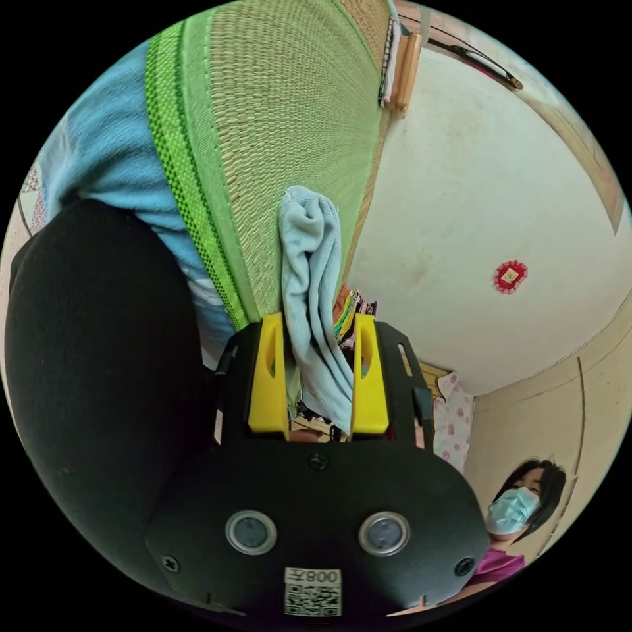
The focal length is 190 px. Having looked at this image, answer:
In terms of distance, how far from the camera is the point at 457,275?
5.409ft

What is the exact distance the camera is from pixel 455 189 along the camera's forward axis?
1.030 m

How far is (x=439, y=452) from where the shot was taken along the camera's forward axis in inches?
88.88

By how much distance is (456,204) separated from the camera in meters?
1.125

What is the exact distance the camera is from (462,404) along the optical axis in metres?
2.830

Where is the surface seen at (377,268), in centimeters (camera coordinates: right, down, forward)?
(66.1, -61.1, 199.6)

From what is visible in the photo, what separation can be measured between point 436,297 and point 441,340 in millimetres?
893

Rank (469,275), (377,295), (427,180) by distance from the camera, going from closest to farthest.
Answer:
(427,180), (469,275), (377,295)

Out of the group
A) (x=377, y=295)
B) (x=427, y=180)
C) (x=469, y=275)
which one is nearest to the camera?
(x=427, y=180)

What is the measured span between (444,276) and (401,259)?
1.735 ft

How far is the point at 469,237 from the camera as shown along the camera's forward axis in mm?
1292

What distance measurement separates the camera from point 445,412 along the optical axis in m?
2.724

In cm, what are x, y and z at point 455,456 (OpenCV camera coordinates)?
(242.9, 238.6, 221.8)

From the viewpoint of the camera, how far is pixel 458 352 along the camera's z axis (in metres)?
2.536

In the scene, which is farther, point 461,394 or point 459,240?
point 461,394

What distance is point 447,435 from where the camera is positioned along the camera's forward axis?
245.8 centimetres

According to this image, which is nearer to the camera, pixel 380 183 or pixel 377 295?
pixel 380 183

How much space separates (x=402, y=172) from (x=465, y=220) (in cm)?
69.3

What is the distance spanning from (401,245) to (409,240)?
0.106 meters

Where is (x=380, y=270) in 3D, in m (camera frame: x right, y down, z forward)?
(0.693, -0.590, 1.999)

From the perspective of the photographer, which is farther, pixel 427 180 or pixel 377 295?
pixel 377 295

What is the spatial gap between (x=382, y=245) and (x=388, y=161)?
0.828 metres

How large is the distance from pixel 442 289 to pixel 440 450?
266.7 cm
